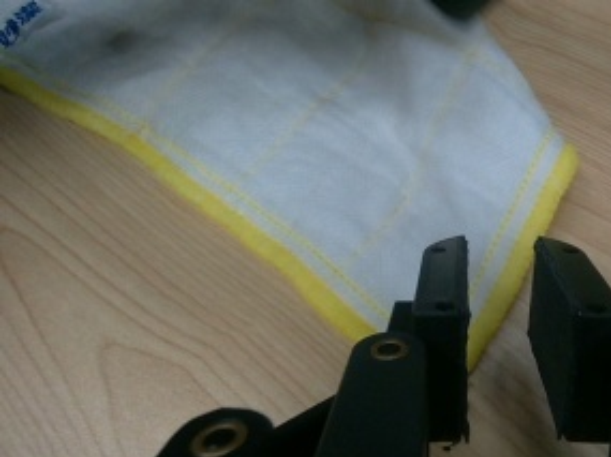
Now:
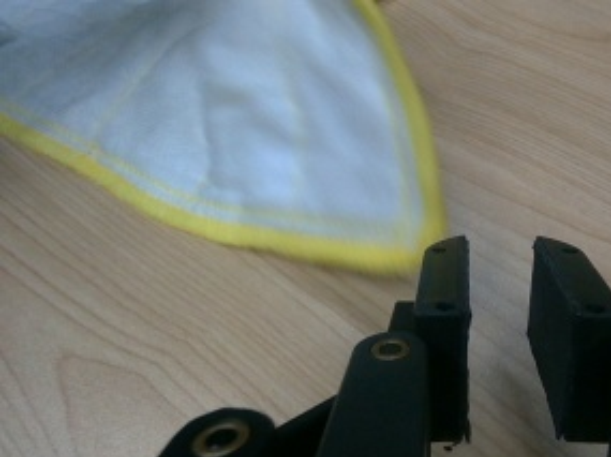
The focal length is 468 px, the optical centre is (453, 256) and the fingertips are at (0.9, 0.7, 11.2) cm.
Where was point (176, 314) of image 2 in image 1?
[219, 306]
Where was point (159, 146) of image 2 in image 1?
[211, 131]
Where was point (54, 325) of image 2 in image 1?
[96, 311]
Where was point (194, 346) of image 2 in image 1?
[237, 340]
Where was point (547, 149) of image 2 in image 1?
[602, 147]
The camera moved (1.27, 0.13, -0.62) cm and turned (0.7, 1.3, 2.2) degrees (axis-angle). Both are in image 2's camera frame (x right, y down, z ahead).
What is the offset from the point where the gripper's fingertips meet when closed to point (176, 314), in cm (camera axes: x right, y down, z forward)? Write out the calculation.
Match in image 1: (219, 306)
Lens distortion: small
With the camera's turn undone = (219, 306) rotated by (-0.7, -1.3, -2.2) degrees = (207, 322)
Shift in x = 207 − 176 = 31 px
Pixels from centre = 207 − 453 = -246 px
Depth = (focal length × move right − pixels from centre × move ahead) ÷ shift = (468 × 1.27 − (-246) × (-0.62)) ÷ 31 = (594.36 − 152.52) ÷ 31 = 441.84 ÷ 31 = 14.3 cm
Right of the camera = (x − centre x) × depth ÷ focal length = (176 − 453) × 14.3 ÷ 468 = -8.5 cm
Down from the camera = (y − centre y) × depth ÷ focal length = (314 − 256) × 14.3 ÷ 468 = 1.8 cm
From the fingertips = (right, down, depth) − fingertips = (-8.5, 1.8, 14.3) − (0.9, 0.7, 11.2) = (-9.4, 1.1, 3.1) cm
Between the fingers? no
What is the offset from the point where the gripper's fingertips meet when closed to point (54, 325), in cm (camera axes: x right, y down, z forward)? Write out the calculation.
Match in image 1: (96, 311)
Lens distortion: small
With the camera's turn undone = (96, 311) rotated by (-0.7, -1.3, -2.2) degrees = (81, 332)
Shift in x = 81 − 54 = 27 px
Pixels from centre = 81 − 453 = -372 px
Depth = (focal length × move right − pixels from centre × move ahead) ÷ shift = (468 × 1.27 − (-372) × (-0.62)) ÷ 27 = (594.36 − 230.64) ÷ 27 = 363.72 ÷ 27 = 13.5 cm
Right of the camera ≈ -11.7 cm
Down from the camera ≈ 2.0 cm
From the fingertips = (right, down, depth) − fingertips = (-11.7, 2.0, 13.5) − (0.9, 0.7, 11.2) = (-12.6, 1.3, 2.3) cm
Between the fingers? no
